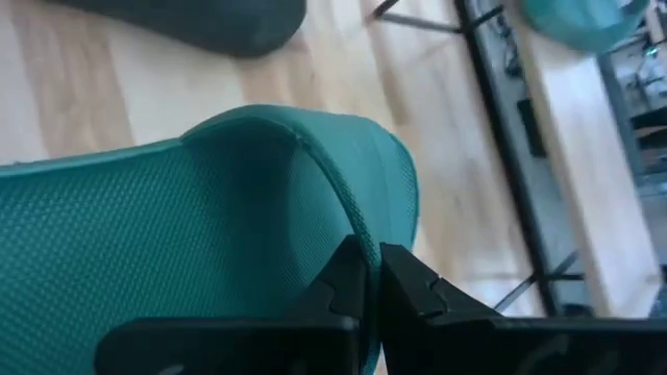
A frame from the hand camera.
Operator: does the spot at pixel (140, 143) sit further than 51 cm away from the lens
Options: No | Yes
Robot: No
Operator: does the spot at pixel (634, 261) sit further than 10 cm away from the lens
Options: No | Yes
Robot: Yes
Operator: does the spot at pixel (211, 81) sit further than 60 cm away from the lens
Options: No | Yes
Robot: No
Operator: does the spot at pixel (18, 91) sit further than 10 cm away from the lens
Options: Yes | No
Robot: Yes
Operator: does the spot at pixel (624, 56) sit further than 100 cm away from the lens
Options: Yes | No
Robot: Yes
